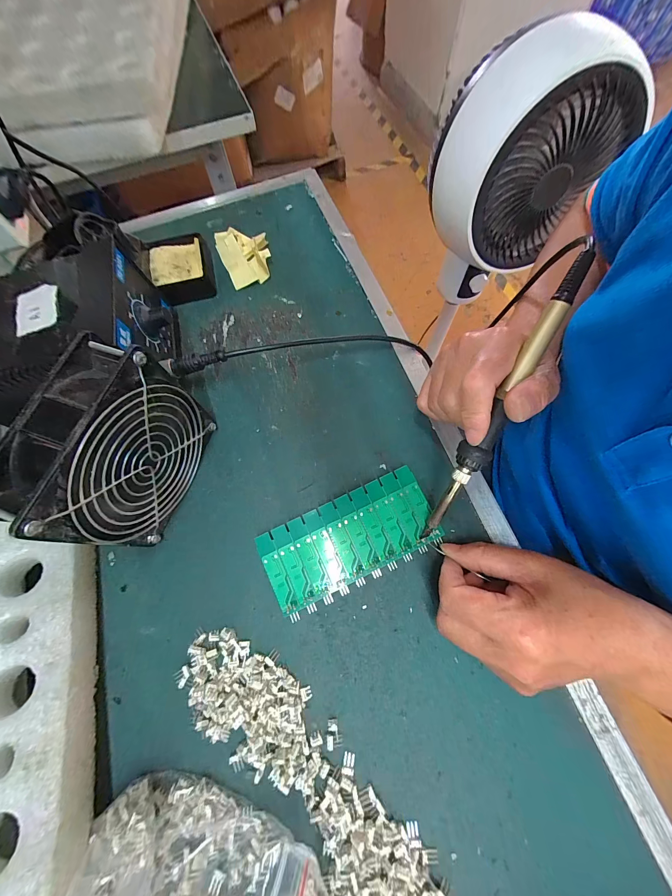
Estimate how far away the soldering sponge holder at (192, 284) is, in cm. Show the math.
Edge pixels: (174, 238), (188, 303)
True size ≈ 7.4 cm
Size in the image = √((188 − 174)² + (303 − 238)²) = 66 px
Focal length ≈ 310 px
Depth = focal length × true size / size in the image = 310 × 7.4 / 66 = 34.8 cm
